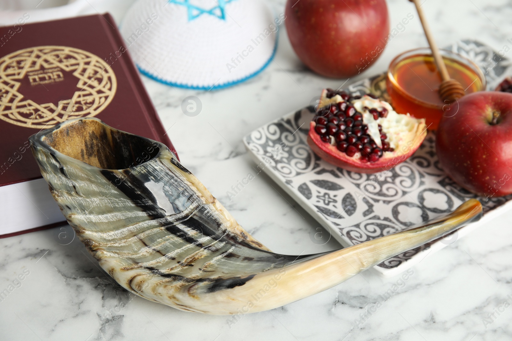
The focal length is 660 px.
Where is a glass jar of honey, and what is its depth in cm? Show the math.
Location: (427, 81)
Opposite edges: (388, 91), (481, 71)
Span in pixels = sqrt((481 - 388)^2 + (91 - 71)^2) = 95 px
Physical span: about 7.9 cm
Distance from the camera = focal length * physical span / span in pixels = 660 * 7.9 / 95 = 54.9 cm
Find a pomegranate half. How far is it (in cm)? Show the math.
Location: (363, 133)
Opposite edges: (309, 123), (421, 142)
Span in pixels = sqrt((421 - 309)^2 + (142 - 123)^2) = 114 px
Physical span: about 8.3 cm
Distance from the camera = focal length * physical span / span in pixels = 660 * 8.3 / 114 = 48.1 cm
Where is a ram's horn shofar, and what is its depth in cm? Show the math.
Location: (189, 225)
Opposite edges: (42, 173), (478, 216)
Span in pixels = sqrt((478 - 42)^2 + (216 - 173)^2) = 438 px
Physical span: about 25.7 cm
Distance from the camera = focal length * physical span / span in pixels = 660 * 25.7 / 438 = 38.7 cm
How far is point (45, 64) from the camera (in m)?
0.50
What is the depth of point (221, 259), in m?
0.38
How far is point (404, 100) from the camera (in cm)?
52.0
